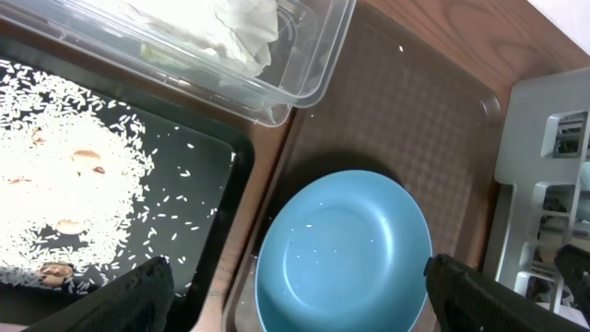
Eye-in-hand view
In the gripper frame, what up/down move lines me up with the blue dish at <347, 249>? 16.2 cm down
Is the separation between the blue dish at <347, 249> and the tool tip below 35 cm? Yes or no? Yes
